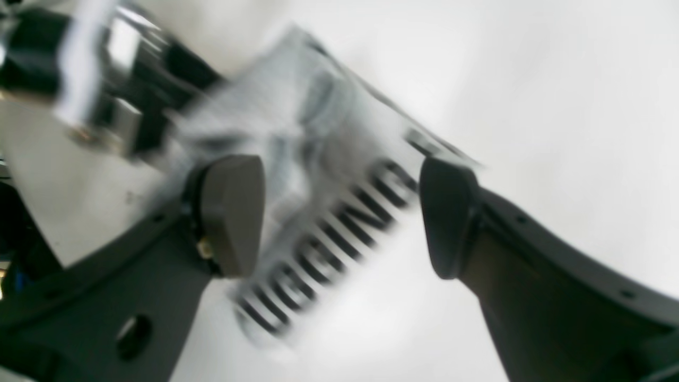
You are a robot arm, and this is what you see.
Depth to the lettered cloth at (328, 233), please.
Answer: 23.6 cm
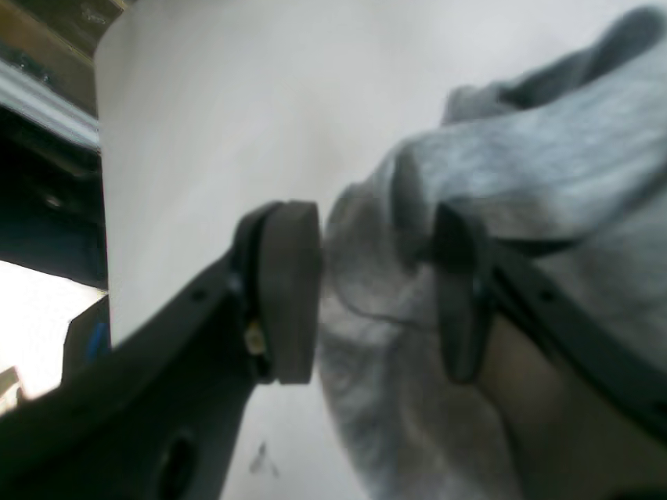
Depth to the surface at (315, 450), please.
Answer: 19.8 cm
